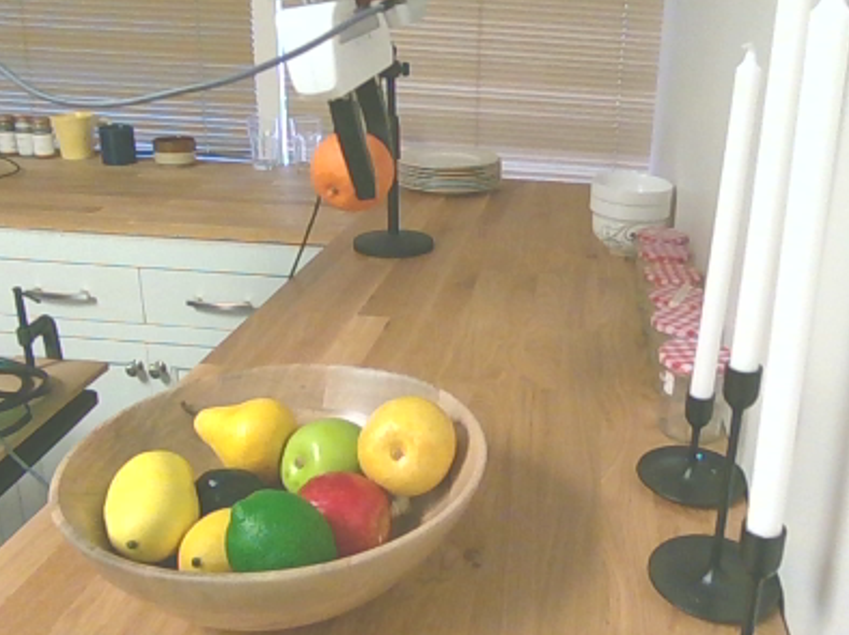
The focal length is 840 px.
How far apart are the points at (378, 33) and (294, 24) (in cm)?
14.4
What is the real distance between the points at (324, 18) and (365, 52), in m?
0.089
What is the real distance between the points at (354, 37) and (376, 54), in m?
0.058
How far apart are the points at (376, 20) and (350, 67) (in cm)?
12.4
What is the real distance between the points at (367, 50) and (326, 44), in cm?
9.5
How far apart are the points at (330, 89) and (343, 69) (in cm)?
1.9
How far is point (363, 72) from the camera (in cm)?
72.9
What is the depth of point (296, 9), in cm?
65.6
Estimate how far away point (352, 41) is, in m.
0.708
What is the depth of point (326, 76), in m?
0.663
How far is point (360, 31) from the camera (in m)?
0.736
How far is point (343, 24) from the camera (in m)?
0.698
